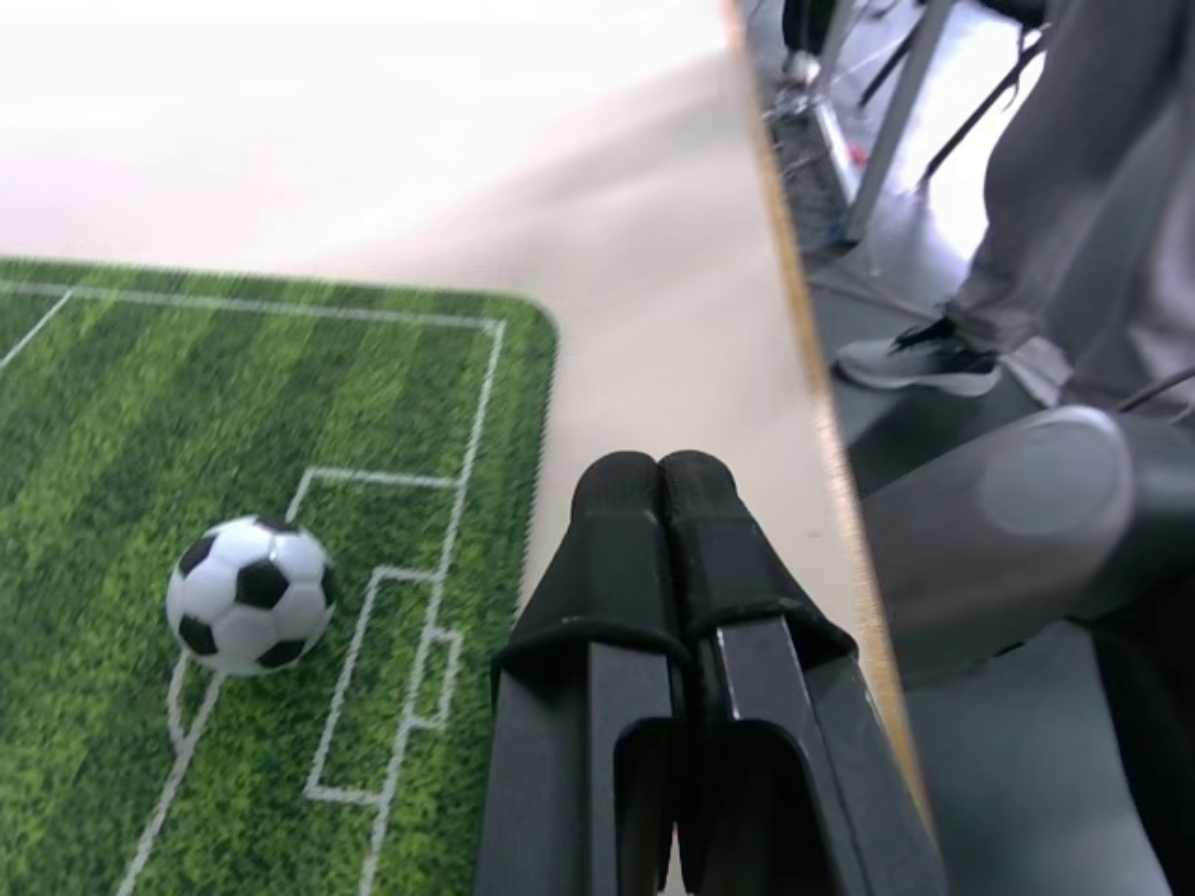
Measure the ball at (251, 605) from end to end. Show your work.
Physical size ~ 2.6 cm
Edges: (251, 516), (251, 674)
Size in pixels = 674 - 516 = 158 px
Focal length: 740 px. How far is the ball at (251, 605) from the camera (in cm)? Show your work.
Distance from the camera = focal length * physical size / size in pixels = 740 * 2.6 / 158 = 12.2 cm
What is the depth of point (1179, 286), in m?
0.736
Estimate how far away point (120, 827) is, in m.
0.101
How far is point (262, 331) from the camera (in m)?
0.176
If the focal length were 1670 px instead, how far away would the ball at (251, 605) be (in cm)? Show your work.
Distance from the camera = focal length * physical size / size in pixels = 1670 * 2.6 / 158 = 27.5 cm
